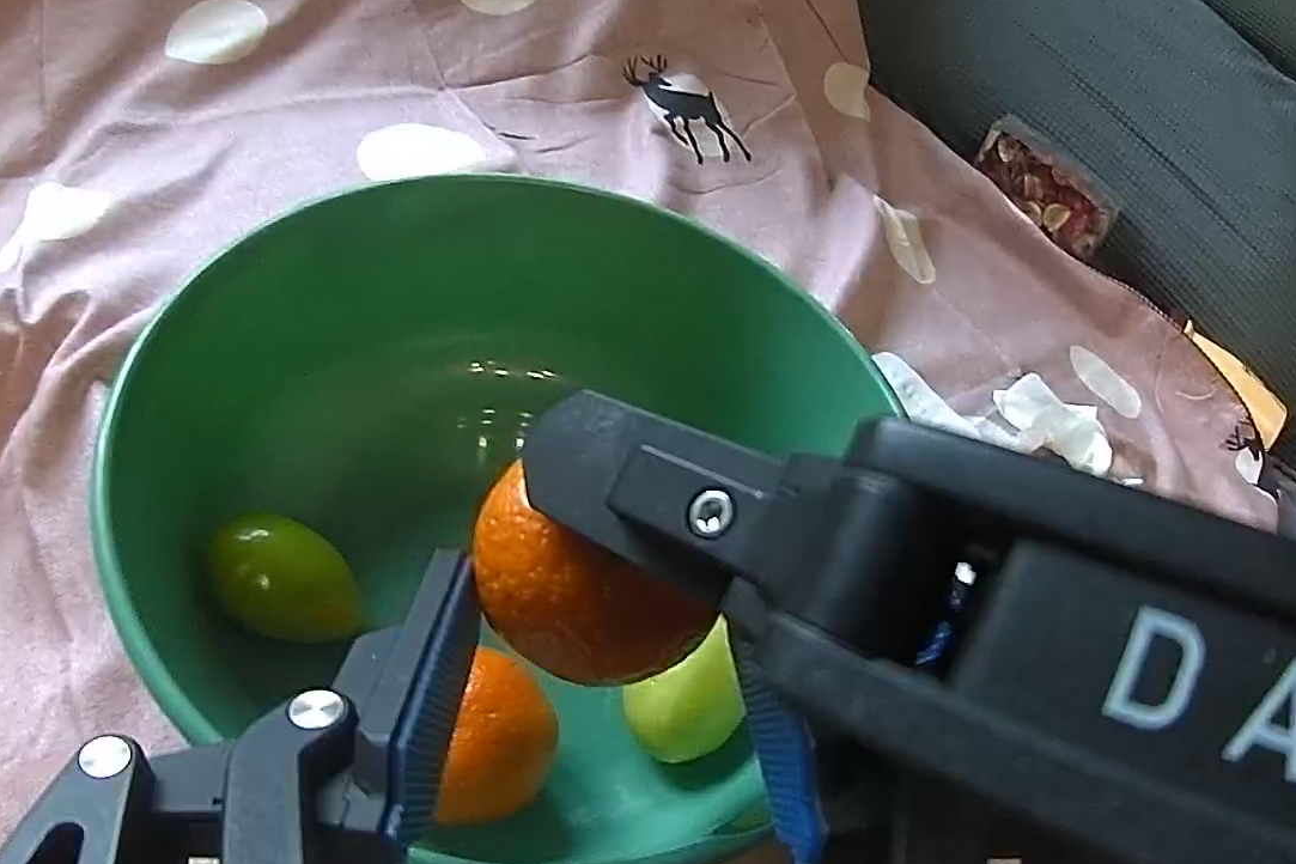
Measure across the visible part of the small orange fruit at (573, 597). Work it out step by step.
True span ≈ 3.6 cm
Edge pixels: (477, 524), (665, 668)
Span in pixels = sqrt((665 - 477)^2 + (668 - 524)^2) = 237 px
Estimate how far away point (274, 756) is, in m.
0.067
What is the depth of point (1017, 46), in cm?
52.0
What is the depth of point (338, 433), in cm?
21.8
